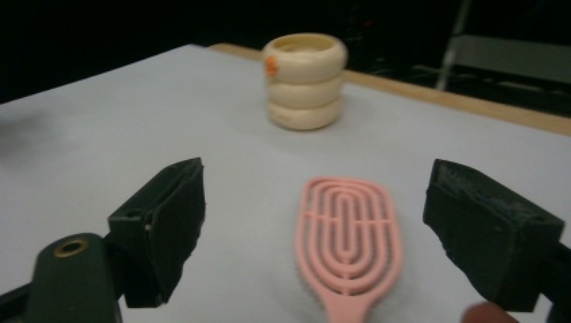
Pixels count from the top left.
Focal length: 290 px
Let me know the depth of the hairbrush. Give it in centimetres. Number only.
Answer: 21
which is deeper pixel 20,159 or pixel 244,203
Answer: pixel 20,159
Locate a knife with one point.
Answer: No knife in view
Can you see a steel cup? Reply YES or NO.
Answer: NO
